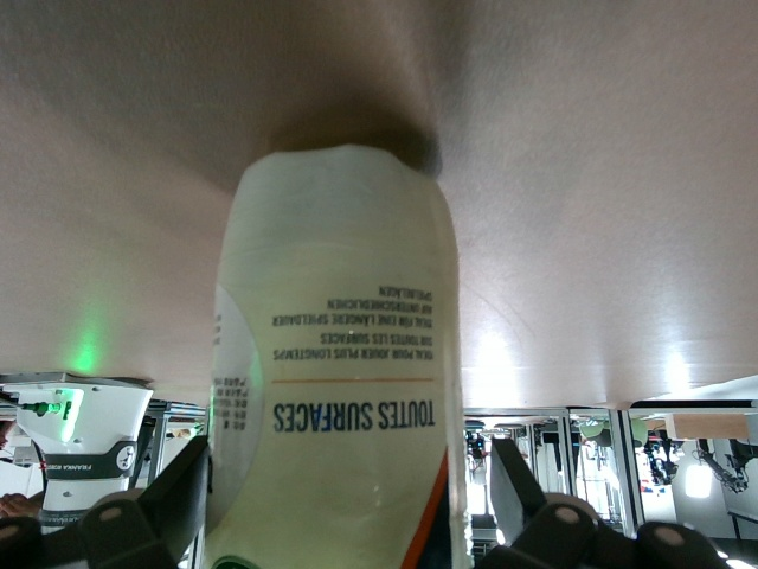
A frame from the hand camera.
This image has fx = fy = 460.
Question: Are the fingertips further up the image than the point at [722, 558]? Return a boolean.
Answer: true

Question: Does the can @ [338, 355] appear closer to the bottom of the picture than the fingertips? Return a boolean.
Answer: false

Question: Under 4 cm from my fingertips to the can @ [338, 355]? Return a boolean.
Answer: false

